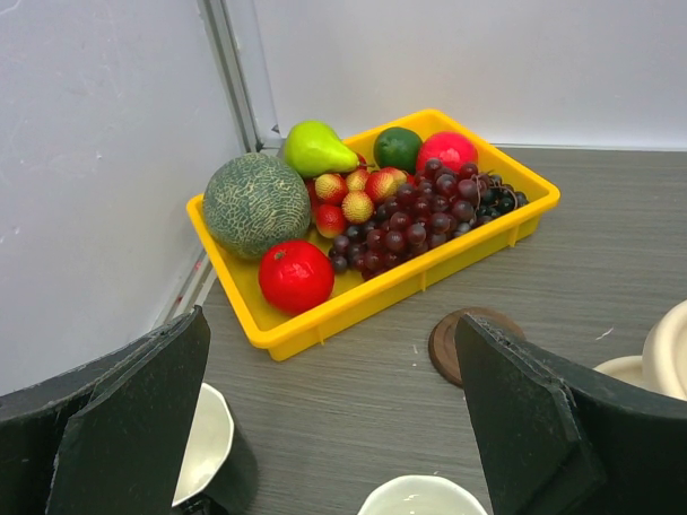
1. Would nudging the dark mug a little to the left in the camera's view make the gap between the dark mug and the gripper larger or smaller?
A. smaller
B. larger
B
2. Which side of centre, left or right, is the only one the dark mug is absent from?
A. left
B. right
B
